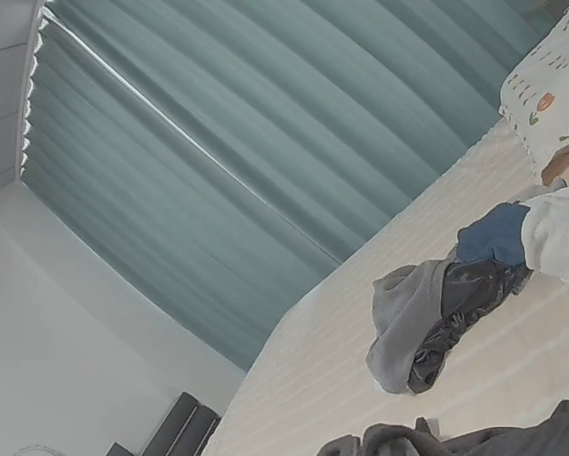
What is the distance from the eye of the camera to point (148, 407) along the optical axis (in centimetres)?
285.9

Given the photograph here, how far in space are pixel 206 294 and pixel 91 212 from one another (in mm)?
1159

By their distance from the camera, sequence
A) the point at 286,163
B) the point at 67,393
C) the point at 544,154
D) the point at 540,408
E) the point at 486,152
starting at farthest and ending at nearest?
the point at 67,393 > the point at 286,163 > the point at 486,152 > the point at 544,154 > the point at 540,408

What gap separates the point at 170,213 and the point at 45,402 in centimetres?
182.6

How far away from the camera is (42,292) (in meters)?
2.941

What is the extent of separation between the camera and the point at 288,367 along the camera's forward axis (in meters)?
1.261

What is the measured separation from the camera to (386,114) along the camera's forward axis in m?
1.606

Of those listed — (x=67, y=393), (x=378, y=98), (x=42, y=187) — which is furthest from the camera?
(x=42, y=187)

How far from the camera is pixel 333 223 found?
6.611 ft

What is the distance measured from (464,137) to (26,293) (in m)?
3.501

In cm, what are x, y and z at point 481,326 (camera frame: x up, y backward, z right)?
(-15.2, -50.4, 30.1)

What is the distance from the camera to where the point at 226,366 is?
10.275 feet

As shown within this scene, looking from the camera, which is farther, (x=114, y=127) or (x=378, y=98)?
(x=114, y=127)

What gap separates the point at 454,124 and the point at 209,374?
2694mm

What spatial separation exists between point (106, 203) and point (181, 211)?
755 millimetres

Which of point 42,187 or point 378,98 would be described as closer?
point 378,98

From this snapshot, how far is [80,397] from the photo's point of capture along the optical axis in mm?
2670

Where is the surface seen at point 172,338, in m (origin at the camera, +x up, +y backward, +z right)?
(-0.919, -3.060, -0.968)

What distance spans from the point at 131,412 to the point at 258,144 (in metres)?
2.378

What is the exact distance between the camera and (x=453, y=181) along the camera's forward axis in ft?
3.728

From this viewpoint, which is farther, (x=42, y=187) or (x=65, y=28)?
(x=42, y=187)

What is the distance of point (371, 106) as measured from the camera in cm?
161.5

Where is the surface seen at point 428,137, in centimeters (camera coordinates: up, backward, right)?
(42.0, -157.3, 64.7)
